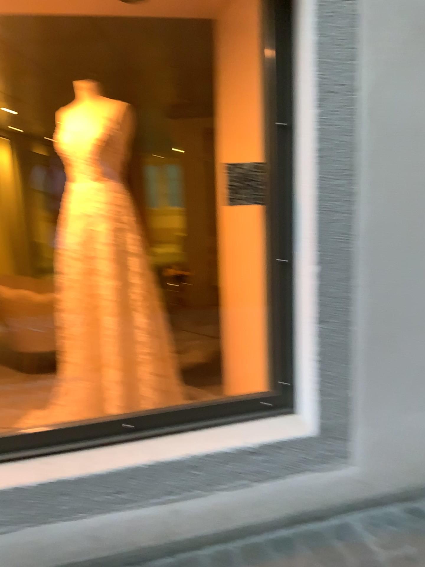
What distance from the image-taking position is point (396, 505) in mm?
1829

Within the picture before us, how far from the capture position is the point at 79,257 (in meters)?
2.21

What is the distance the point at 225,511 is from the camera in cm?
168

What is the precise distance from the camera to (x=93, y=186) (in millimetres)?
2193

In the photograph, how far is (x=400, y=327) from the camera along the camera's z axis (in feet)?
5.81

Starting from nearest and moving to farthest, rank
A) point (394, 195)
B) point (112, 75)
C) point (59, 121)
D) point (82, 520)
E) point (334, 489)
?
1. point (82, 520)
2. point (394, 195)
3. point (334, 489)
4. point (59, 121)
5. point (112, 75)

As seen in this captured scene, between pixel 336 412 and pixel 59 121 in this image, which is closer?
pixel 336 412

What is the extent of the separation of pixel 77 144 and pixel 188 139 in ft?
8.58

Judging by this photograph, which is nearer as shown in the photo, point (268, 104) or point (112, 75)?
point (268, 104)

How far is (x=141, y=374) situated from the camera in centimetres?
239

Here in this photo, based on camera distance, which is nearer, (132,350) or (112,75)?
(132,350)

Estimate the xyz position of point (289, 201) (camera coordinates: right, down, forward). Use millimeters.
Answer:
(275, -266, 1660)

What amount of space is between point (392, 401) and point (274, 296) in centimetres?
61

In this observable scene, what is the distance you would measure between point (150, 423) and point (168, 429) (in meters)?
0.07

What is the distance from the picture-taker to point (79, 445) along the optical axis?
1.63m

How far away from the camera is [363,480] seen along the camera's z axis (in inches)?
71.8

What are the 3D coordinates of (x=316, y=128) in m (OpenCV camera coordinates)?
(0.34, -0.49, 1.55)

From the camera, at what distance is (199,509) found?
5.42 ft

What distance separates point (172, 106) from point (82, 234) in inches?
105

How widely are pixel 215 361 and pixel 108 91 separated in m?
2.51

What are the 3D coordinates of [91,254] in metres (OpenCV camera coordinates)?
(-0.57, -0.11, 2.23)

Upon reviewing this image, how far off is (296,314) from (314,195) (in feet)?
1.37

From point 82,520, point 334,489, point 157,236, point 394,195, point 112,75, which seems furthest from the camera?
point 157,236
